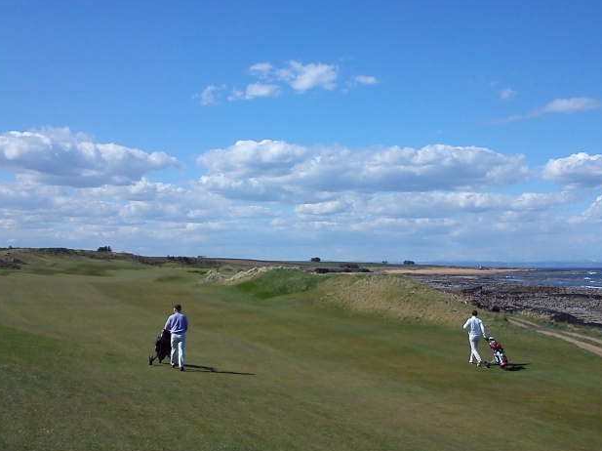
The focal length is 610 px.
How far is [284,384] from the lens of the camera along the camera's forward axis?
2032 centimetres

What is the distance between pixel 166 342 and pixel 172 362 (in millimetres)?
832

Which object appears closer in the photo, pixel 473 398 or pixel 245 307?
pixel 473 398

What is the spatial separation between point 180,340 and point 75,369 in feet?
13.9

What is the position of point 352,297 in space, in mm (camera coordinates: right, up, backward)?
(4323, -6003, -50684)

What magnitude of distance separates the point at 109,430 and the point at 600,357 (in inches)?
1107

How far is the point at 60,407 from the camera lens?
1356cm

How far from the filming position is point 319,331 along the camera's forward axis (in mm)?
36522

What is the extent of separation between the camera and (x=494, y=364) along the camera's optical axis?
2788 cm

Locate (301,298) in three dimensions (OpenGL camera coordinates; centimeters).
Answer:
(1, -649, -5416)

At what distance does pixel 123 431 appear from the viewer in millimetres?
12166

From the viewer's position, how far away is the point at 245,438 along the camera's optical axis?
12743 mm

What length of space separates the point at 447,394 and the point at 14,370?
44.8 feet

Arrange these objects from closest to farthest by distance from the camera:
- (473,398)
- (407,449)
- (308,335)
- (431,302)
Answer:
1. (407,449)
2. (473,398)
3. (308,335)
4. (431,302)

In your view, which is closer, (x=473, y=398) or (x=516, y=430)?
(x=516, y=430)

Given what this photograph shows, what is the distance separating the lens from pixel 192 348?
28030 millimetres

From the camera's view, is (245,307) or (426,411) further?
(245,307)

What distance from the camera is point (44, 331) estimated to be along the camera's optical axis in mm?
28426

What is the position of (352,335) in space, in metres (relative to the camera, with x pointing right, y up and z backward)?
(3.06, -6.50, -35.90)

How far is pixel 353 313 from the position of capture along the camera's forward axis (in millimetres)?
47498

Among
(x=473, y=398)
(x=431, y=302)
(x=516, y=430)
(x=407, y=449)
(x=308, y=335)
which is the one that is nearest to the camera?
(x=407, y=449)

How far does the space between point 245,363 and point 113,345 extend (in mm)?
6098

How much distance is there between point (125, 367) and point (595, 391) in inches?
667
